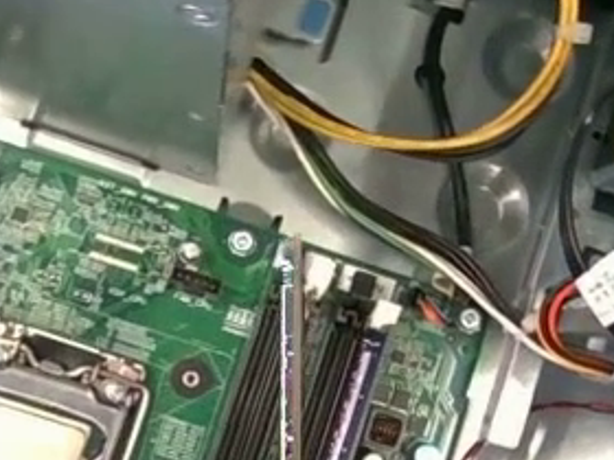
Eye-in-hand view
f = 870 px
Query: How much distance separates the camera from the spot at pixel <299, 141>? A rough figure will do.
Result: Approximately 256 millimetres.
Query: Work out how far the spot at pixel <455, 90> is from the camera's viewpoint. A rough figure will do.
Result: Approximately 287 millimetres.
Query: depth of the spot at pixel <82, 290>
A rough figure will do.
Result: Approximately 252 millimetres.
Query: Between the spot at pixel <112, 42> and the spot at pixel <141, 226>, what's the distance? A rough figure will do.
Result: Approximately 101 millimetres.
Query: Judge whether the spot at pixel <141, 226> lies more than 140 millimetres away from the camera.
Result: Yes.
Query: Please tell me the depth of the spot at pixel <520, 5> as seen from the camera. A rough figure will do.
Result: Approximately 293 millimetres.
